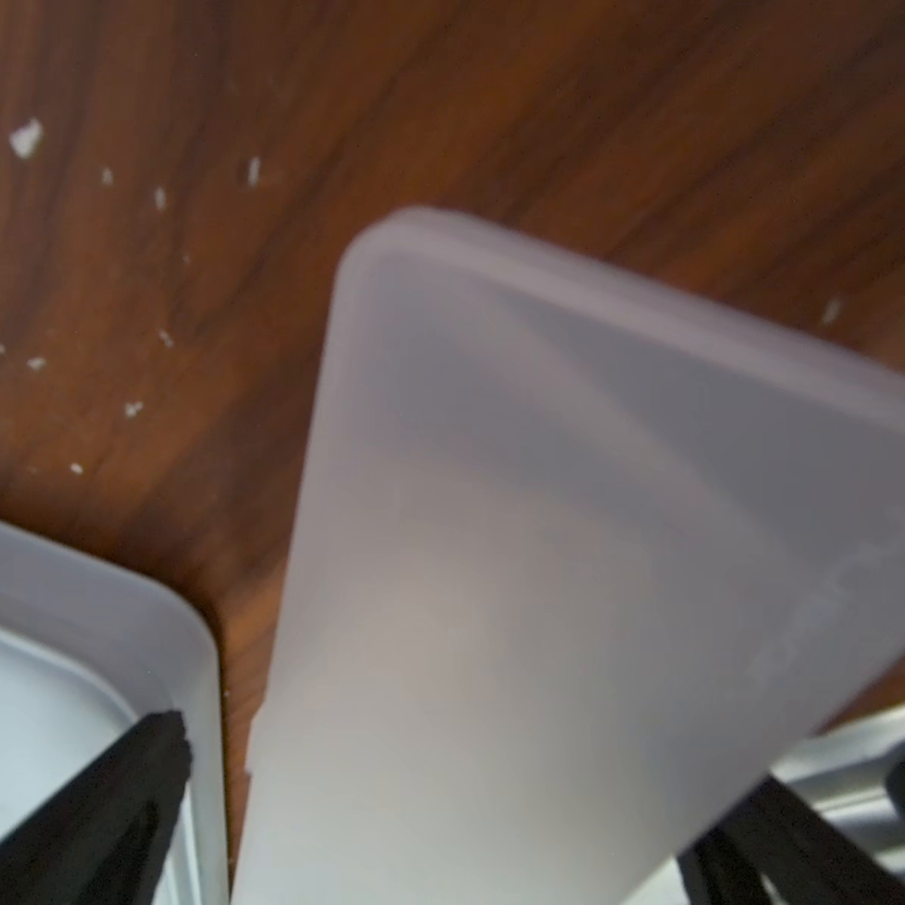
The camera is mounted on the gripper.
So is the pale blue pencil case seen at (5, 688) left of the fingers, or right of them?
left
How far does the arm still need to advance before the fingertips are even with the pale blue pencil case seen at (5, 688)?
about 0.012 m
